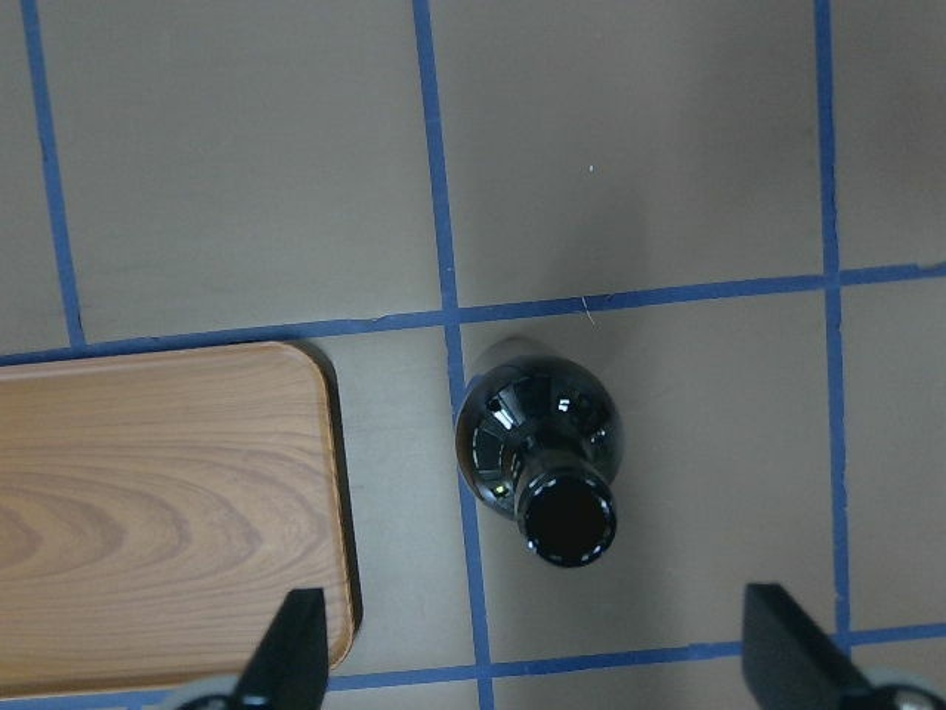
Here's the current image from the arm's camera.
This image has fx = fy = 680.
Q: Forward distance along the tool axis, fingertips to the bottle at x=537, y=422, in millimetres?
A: About 116 millimetres.
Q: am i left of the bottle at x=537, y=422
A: Yep.
